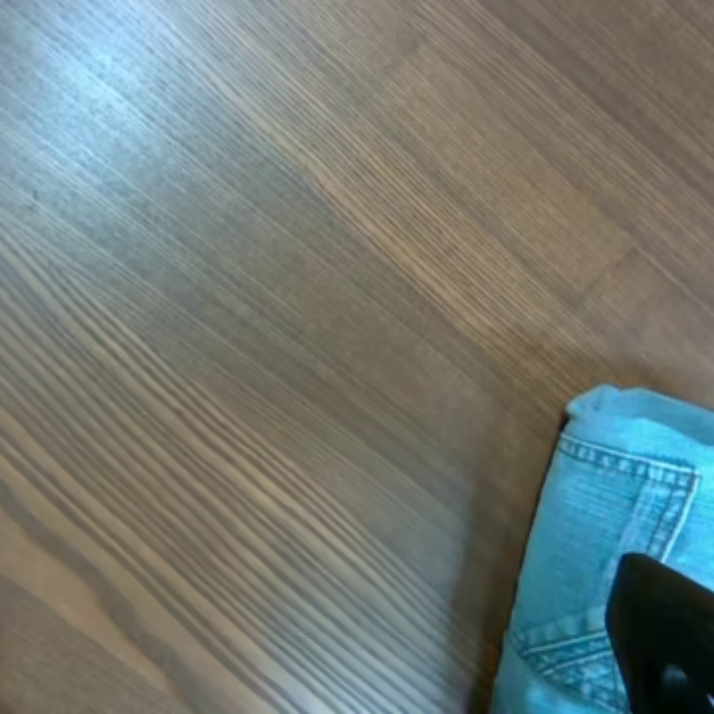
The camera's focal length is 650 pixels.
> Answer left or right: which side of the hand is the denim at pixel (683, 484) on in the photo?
right
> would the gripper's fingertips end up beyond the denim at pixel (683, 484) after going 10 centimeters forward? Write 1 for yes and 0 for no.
0
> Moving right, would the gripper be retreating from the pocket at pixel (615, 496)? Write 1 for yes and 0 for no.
0
